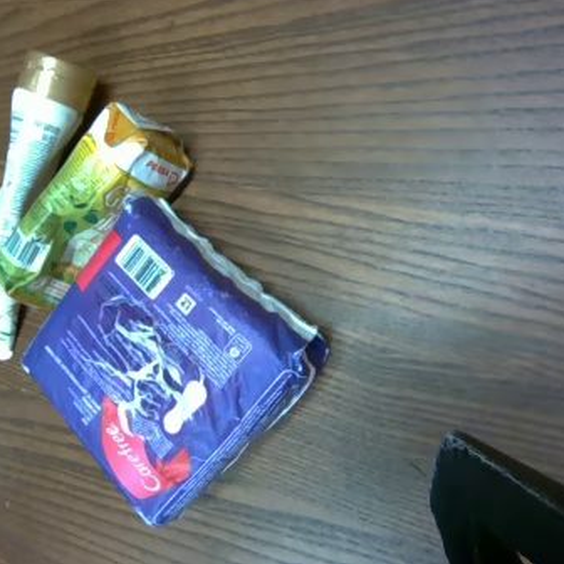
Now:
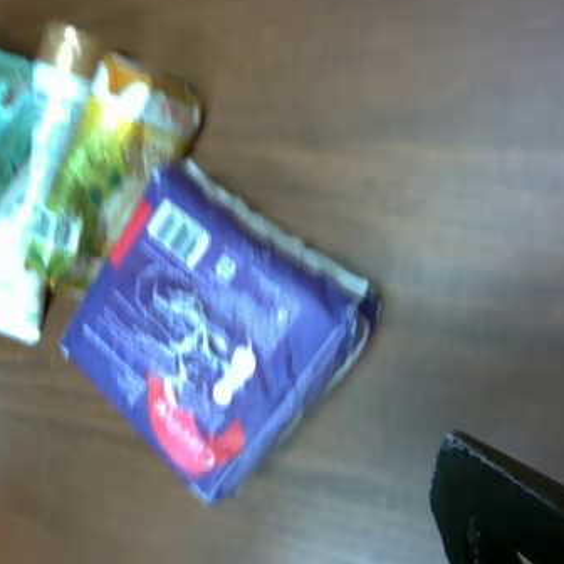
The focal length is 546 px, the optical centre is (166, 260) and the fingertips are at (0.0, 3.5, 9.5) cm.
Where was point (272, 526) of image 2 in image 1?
[212, 554]
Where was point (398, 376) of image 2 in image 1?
[342, 417]
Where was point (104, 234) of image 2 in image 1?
[72, 261]
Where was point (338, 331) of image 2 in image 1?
[285, 371]
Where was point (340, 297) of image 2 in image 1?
[289, 340]
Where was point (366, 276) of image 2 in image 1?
[317, 322]
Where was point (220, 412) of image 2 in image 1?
[169, 440]
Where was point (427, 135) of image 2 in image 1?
[394, 195]
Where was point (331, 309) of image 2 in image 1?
[280, 351]
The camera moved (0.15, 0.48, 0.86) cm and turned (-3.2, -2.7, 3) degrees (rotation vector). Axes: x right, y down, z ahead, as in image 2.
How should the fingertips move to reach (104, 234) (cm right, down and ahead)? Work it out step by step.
Same point in image 1: (72, 261)
Lens distortion: small
Without the rotation = (72, 261) rotated by (3.2, 2.7, -3) degrees = (98, 235)
Shift in x = 98 − 104 = -6 px, too small to triangulate
Estimated depth ≈ 31.9 cm
Right of the camera = (x − centre x) × depth / focal length = (104 − 166) × 31.9 / 546 = -3.6 cm
Down from the camera = (y − centre y) × depth / focal length = (234 − 260) × 31.9 / 546 = -1.5 cm
Offset = (right, down, depth) − fingertips = (-3.6, -1.5, 31.9) − (0.0, 3.5, 9.5) = (-3.6, -5.0, 22.4) cm
Would the fingertips close on that exact spot? no
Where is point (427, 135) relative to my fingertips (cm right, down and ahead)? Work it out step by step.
Same point in image 1: (394, 195)
Lens distortion: small
Without the rotation = (394, 195) rotated by (3.2, 2.7, -3) degrees = (422, 149)
Shift in y = 149 − 135 = 14 px
Pixels from centre = 149 − 260 = -111 px
Depth = (focal length × move down − pixels from centre × move ahead) / shift = (546 × 0.48 − (-111) × 0.86) / 14 = (262.08 − (-95.46)) / 14 = 357.54 / 14 = 25.5 cm
Right of the camera = (x − centre x) × depth / focal length = (427 − 166) × 25.5 / 546 = 12.2 cm
Down from the camera = (y − centre y) × depth / focal length = (135 − 260) × 25.5 / 546 = -5.8 cm
Offset = (right, down, depth) − fingertips = (12.2, -5.8, 25.5) − (0.0, 3.5, 9.5) = (12.2, -9.3, 16.0) cm
Would the fingertips close on that exact spot? no
